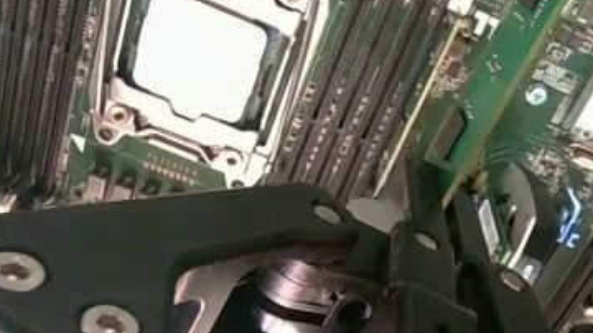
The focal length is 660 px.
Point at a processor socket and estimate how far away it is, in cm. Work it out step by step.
Position in the image: (214, 25)
Edges: (106, 1), (308, 72)
Size in pixels = √((308 − 106)² + (72 − 1)²) = 214 px
Physical size ≈ 7.7 cm
Depth = focal length × physical size ÷ size in pixels = 660 × 7.7 ÷ 214 = 23.7 cm
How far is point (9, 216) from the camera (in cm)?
8.0
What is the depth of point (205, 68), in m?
0.241
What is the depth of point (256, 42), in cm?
23.6
